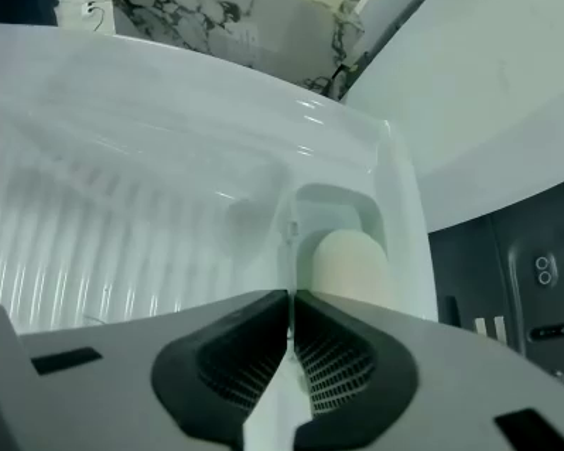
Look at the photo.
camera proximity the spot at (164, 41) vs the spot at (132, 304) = spot at (132, 304)
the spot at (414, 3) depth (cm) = 40.7
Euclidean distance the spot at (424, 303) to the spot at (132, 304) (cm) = 20.3
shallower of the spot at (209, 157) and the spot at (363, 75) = spot at (209, 157)
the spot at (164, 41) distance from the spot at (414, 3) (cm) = 80.9
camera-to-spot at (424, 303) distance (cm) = 14.0
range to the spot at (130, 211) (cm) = 13.5
